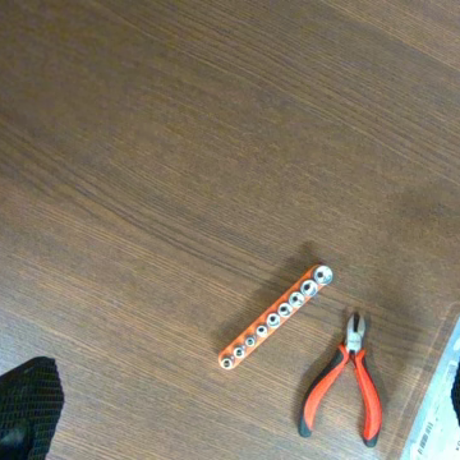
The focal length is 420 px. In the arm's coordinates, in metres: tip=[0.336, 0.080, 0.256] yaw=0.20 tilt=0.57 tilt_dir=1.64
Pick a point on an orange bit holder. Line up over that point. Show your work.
Orange bit holder: at (249, 332)
Going straight down, the gripper lands at: (234, 304)
Error right in the picture ≈ 0.014 m
Error up in the picture ≈ -0.023 m
Picture right, in the arm's axes = (cos(yaw), sin(yaw)) = (cos(0.20), sin(0.20)) = (0.980, 0.199)
Picture up, in the arm's axes = (-sin(yaw), cos(yaw)) = (-0.199, 0.980)
Move = error right × picture right + error up × picture up = 0.014 × (0.980, 0.199) + (-0.023) × (-0.199, 0.980) = (0.018, -0.020) m
New position = tip + move = (0.336, 0.080) + (0.018, -0.020) = (0.354, 0.060) m
Length of the move = √(0.018² + (-0.020)²) = 0.027 m
Already lined up (within 0.02 m)? 0.027 ≥ 0.02, so no
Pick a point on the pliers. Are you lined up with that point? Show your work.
Pliers: at (352, 350)
Going straight down, the gripper lands at: (234, 304)
Error right in the picture ≈ 0.102 m
Error up in the picture ≈ -0.039 m
Picture right, in the arm's axes = (cos(yaw), sin(yaw)) = (cos(0.20), sin(0.20)) = (0.980, 0.199)
Picture up, in the arm's axes = (-sin(yaw), cos(yaw)) = (-0.199, 0.980)
Move = error right × picture right + error up × picture up = 0.102 × (0.980, 0.199) + (-0.039) × (-0.199, 0.980) = (0.108, -0.018) m
New position = tip + move = (0.336, 0.080) + (0.108, -0.018) = (0.444, 0.062) m
Length of the move = √(0.108² + (-0.018)²) = 0.109 m
Lined up (within 0.02 m)? 0.109 ≥ 0.02, so no
